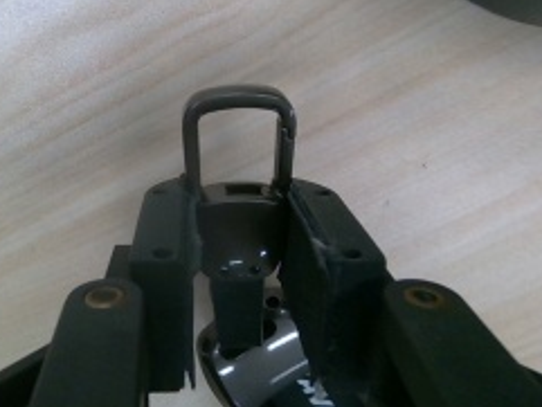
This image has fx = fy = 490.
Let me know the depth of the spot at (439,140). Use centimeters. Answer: 15.1 cm
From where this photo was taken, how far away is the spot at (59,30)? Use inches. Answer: 4.4 in
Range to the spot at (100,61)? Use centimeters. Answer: 11.7 cm
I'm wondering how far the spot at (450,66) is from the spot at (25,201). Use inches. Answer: 4.8 in
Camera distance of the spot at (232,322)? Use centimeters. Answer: 9.7 cm
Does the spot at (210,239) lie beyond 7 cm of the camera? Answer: Yes
